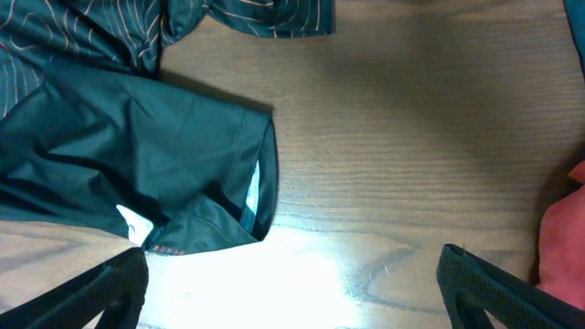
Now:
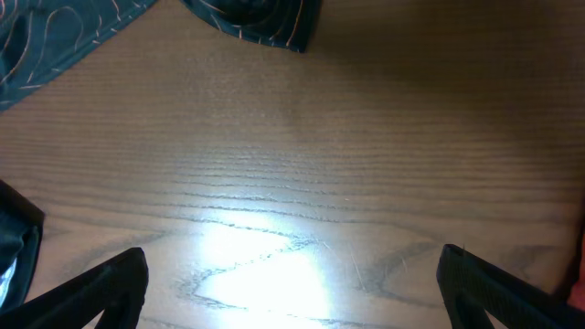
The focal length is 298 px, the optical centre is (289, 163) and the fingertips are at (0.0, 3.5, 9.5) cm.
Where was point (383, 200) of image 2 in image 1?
[364, 211]
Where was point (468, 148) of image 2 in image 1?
[435, 165]
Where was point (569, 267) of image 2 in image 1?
[531, 269]
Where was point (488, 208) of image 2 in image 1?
[456, 217]
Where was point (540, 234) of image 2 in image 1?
[503, 240]
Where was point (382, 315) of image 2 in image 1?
[369, 319]
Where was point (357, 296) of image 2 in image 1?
[346, 301]
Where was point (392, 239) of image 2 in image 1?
[374, 247]
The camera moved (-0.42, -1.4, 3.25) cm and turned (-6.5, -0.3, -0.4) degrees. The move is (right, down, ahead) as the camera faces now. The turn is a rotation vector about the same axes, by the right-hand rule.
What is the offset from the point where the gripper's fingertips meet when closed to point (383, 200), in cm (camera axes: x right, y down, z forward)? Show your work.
Match in image 1: (364, 211)
Lens distortion: small
Corrected for the turn = (364, 211) rotated by (6.5, 0.3, 0.4) degrees = (365, 177)
Disparity in y = 177 - 200 = -23 px
Pixels from centre = 177 - 163 = 14 px
Depth = (focal length * move down - pixels from centre * move ahead) / disparity = (298 * (-1.4) - 14 * 3.25) / (-23) = (-417.2 - 45.5) / (-23) = -462.7 / (-23) = 20.1 cm
Right of the camera = (x - centre x) * depth / focal length = (383 - 289) * 20.1 / 298 = 6.3 cm
Down from the camera = (y - centre y) * depth / focal length = (200 - 163) * 20.1 / 298 = 2.5 cm
Offset = (right, down, depth) - fingertips = (6.3, 2.5, 20.1) - (0.0, 3.5, 9.5) = (6.3, -1.0, 10.6) cm
Between the fingers? no
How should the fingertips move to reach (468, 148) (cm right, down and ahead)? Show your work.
Match in image 1: (435, 165)
Lens distortion: small
Corrected for the turn = (435, 165) rotated by (6.5, 0.3, 0.4) degrees = (438, 132)
Disparity in x = 438 - 468 = -30 px
Pixels from centre = 438 - 289 = 149 px
Depth = (focal length * move right - pixels from centre * move ahead) / disparity = (298 * (-0.42) - 149 * 3.25) / (-30) = (-125.16 - 484.25) / (-30) = -609.41 / (-30) = 20.3 cm
Right of the camera = (x - centre x) * depth / focal length = (468 - 289) * 20.3 / 298 = 12.2 cm
Down from the camera = (y - centre y) * depth / focal length = (148 - 163) * 20.3 / 298 = -1.0 cm
Offset = (right, down, depth) - fingertips = (12.2, -1.0, 20.3) - (0.0, 3.5, 9.5) = (12.2, -4.5, 10.8) cm
Between the fingers? no
